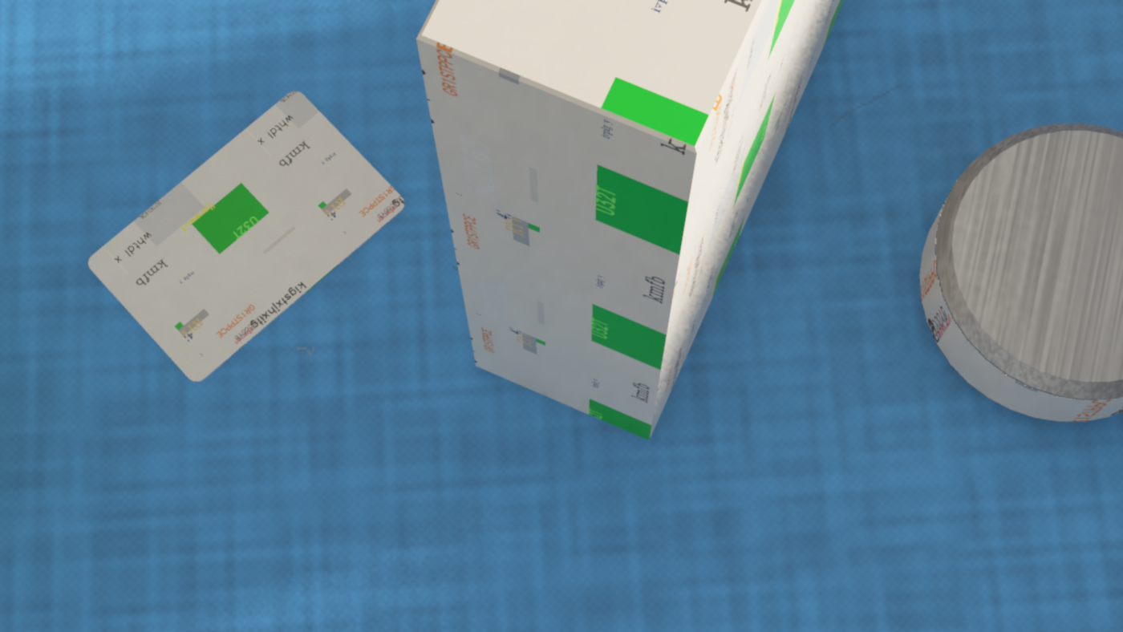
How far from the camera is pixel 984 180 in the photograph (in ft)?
1.81

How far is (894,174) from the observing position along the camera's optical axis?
1.935 ft

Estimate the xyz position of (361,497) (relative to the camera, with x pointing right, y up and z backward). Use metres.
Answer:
(-0.059, -0.054, -0.561)

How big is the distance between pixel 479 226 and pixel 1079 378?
0.19m

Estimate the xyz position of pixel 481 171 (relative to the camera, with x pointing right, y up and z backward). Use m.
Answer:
(-0.017, 0.031, -0.406)

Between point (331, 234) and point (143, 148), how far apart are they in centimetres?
6.7

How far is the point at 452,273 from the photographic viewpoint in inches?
22.88

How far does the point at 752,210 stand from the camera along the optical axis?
587 mm

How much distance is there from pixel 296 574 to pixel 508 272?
5.46 inches

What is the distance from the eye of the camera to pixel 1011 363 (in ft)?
1.76

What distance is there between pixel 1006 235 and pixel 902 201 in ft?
0.16

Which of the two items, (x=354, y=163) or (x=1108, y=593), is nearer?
(x=1108, y=593)

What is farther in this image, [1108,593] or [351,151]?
[351,151]

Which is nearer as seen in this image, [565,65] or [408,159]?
[565,65]

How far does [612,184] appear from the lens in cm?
38.0

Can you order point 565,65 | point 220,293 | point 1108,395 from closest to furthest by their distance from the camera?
point 565,65
point 1108,395
point 220,293

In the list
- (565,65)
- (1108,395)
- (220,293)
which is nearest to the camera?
(565,65)

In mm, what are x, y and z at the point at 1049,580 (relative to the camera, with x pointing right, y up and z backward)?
(143, -77, -552)

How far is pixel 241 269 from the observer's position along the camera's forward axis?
0.58 m

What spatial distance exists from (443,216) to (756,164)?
113 mm

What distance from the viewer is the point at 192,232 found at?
585 millimetres

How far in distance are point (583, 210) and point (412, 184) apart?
0.642 ft

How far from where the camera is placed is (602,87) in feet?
1.15
